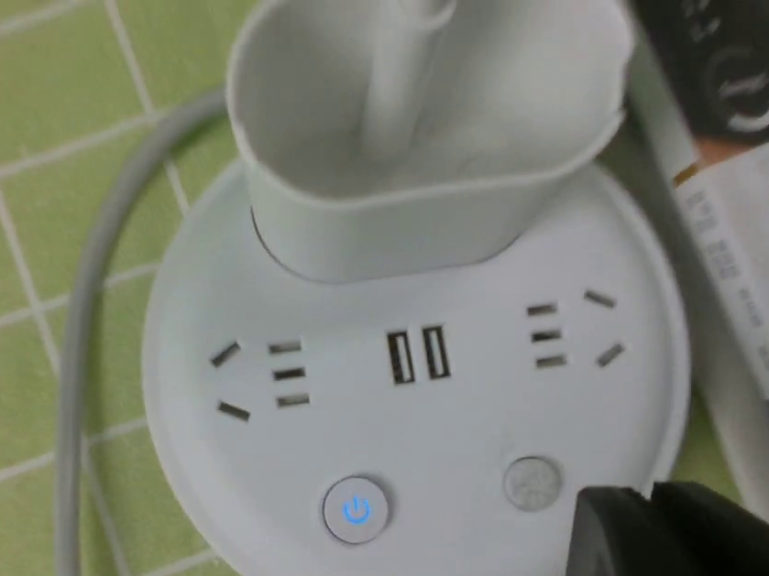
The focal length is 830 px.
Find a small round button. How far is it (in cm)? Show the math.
Location: (355, 500)
Edges: (340, 481), (370, 540)
Apparent span = √((370 − 340)² + (540 − 481)²) = 66 px
Actual span ≈ 1.6 cm
Depth = focal length × actual span / apparent span = 830 × 1.6 / 66 = 20.1 cm
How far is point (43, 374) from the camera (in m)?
0.230
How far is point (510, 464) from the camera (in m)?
0.202
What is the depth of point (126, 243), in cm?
23.5
